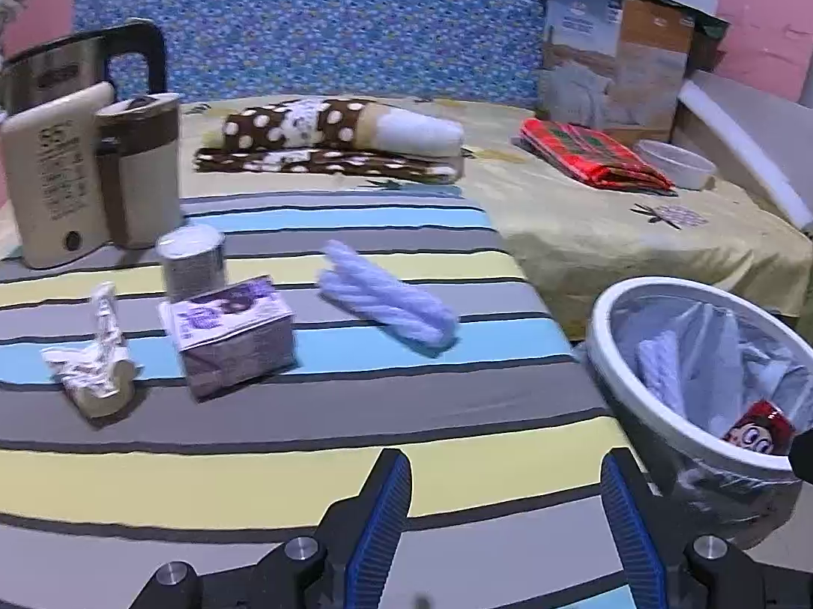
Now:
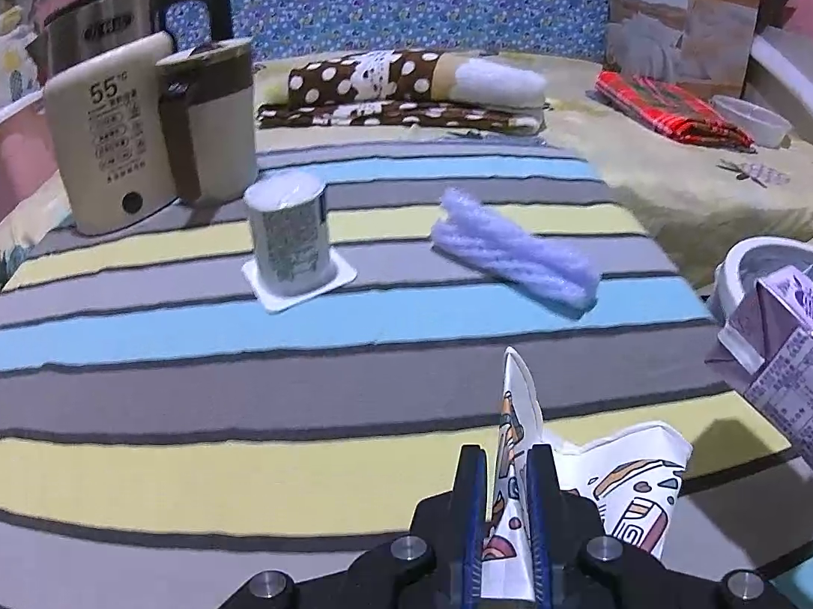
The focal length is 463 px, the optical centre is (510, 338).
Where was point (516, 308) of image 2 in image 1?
[383, 347]
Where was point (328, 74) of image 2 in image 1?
[261, 121]
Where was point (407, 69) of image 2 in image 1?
[333, 118]
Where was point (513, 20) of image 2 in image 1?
[448, 67]
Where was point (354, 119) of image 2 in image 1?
[283, 166]
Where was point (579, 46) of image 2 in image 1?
[512, 93]
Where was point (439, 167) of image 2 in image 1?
[341, 217]
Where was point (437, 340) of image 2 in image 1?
[308, 374]
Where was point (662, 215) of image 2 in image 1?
[569, 259]
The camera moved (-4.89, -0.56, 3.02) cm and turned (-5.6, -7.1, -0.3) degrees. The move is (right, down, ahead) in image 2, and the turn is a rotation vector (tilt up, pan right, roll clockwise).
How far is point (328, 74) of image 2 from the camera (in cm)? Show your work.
Same point in image 1: (261, 121)
Lens distortion: too large to triangulate
Depth ~ 64.1 cm
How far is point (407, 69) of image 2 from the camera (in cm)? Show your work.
Same point in image 1: (333, 118)
Lens distortion: too large to triangulate
Depth ~ 66.3 cm
